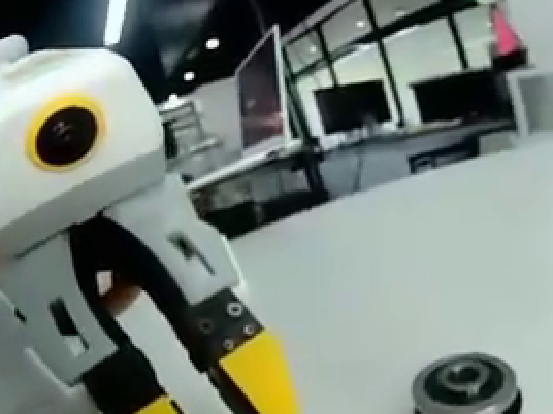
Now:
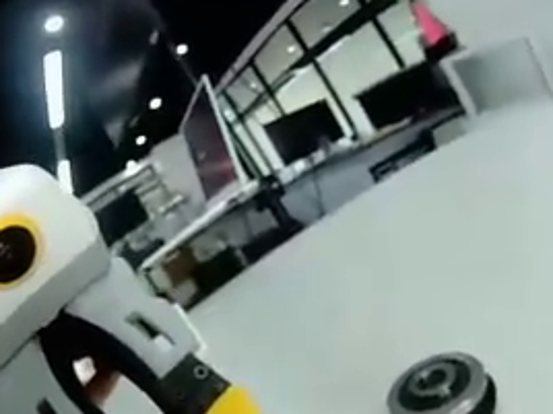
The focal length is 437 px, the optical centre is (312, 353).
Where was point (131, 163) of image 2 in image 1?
[173, 97]
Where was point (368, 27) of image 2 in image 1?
[441, 22]
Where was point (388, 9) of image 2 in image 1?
[467, 10]
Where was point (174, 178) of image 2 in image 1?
[212, 120]
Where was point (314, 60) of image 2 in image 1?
[380, 40]
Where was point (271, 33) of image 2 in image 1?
[345, 4]
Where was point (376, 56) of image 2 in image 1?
[442, 52]
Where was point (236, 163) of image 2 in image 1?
[284, 118]
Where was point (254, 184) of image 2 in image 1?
[298, 143]
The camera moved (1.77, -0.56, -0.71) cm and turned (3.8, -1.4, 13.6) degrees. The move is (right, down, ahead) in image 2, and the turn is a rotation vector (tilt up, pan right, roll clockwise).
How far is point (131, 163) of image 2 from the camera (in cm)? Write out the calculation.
Same point in image 1: (173, 97)
Lens distortion: too large to triangulate
Depth ≈ 414.7 cm
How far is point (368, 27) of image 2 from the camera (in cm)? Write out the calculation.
Same point in image 1: (441, 22)
Lens distortion: too large to triangulate
Depth ≈ 265.8 cm
